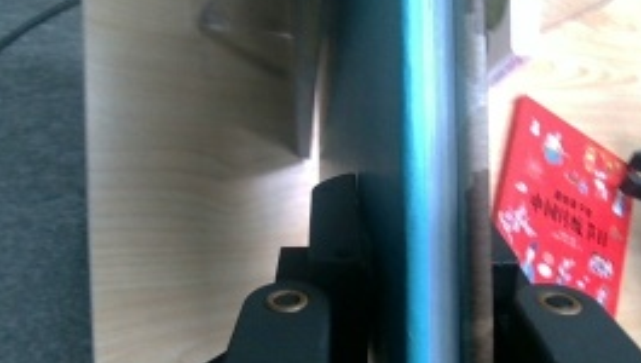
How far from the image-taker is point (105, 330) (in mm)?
305

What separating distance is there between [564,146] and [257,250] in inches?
12.45

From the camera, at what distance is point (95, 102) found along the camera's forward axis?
0.321m

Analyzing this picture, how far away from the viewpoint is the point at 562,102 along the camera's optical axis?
0.515 m

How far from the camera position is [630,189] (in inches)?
19.74

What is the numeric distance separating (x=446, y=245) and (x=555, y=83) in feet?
1.673

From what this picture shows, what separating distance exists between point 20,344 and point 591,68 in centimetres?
90.1

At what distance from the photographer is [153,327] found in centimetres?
31.8

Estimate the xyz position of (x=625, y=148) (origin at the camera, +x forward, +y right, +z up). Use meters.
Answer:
(0.553, 0.326, 0.035)

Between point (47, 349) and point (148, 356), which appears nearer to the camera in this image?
point (148, 356)

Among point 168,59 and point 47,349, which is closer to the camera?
point 168,59

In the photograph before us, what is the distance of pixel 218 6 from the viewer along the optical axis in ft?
1.197

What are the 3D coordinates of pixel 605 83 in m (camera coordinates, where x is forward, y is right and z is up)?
(0.552, 0.302, 0.104)

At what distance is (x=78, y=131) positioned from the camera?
0.921 metres

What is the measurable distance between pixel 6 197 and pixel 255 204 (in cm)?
68.1

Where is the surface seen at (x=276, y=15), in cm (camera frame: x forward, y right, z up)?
(38.2, -3.1, 11.8)

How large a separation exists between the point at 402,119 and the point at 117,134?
292mm

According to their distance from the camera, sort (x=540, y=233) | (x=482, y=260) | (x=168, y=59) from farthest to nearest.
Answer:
(x=540, y=233)
(x=168, y=59)
(x=482, y=260)

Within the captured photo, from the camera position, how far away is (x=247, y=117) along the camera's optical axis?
14.31 inches

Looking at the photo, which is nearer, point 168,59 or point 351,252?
point 351,252

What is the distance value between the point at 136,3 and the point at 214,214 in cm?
14.1

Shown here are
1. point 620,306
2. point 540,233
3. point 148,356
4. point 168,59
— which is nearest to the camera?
point 148,356

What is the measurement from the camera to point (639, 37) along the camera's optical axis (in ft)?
1.940
